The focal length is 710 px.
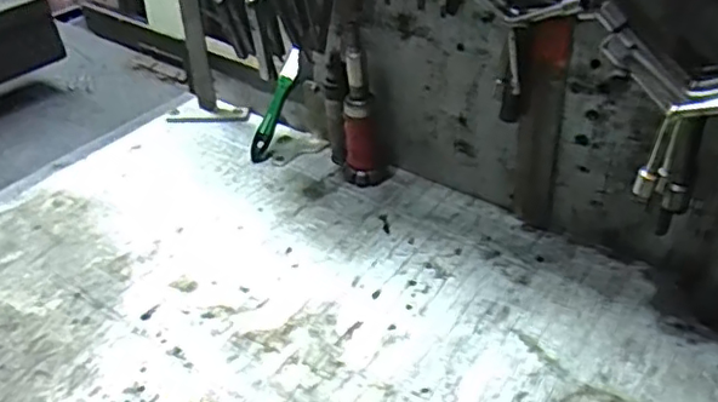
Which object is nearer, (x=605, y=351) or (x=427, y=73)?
(x=605, y=351)

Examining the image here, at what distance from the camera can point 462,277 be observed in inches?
26.66

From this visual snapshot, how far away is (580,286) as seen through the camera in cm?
66.5

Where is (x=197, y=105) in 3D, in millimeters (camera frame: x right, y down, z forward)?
(-218, -128, 959)

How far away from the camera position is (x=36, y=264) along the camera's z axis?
0.717 metres

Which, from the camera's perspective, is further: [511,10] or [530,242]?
[530,242]

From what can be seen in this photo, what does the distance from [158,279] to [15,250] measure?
0.166 m

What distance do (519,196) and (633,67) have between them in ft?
0.826

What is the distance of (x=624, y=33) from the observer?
1.658 feet

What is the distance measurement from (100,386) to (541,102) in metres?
0.461

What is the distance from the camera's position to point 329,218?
0.758 meters

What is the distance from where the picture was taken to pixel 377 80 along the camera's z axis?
0.768 m

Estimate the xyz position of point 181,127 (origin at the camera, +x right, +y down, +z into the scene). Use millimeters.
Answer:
(-230, -95, 920)

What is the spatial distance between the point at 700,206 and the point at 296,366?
1.243ft

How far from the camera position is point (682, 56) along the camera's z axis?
54.6 cm

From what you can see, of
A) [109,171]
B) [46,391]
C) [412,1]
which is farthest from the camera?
[109,171]

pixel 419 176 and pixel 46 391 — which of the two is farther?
pixel 419 176

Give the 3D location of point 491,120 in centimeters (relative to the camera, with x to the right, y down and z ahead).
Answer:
(13.3, -8.1, 71.1)

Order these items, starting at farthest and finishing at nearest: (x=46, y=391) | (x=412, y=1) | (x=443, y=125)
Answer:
(x=443, y=125) > (x=412, y=1) > (x=46, y=391)

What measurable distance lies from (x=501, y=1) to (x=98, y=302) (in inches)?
18.00

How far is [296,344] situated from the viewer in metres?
0.623

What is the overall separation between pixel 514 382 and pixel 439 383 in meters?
0.061

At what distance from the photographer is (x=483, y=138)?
72.9 centimetres
